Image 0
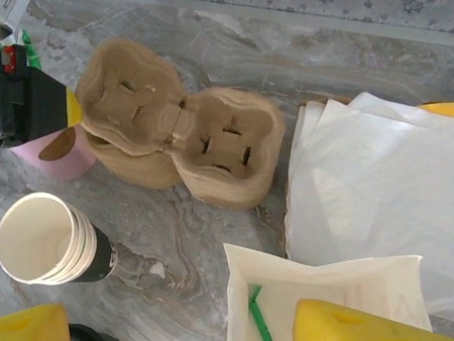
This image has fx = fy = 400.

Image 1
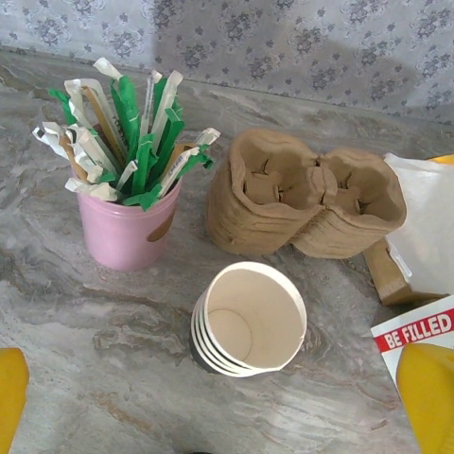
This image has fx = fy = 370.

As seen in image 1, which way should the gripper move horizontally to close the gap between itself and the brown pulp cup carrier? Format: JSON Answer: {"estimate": "right"}
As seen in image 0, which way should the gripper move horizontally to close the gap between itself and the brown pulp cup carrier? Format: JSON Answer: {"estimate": "left"}
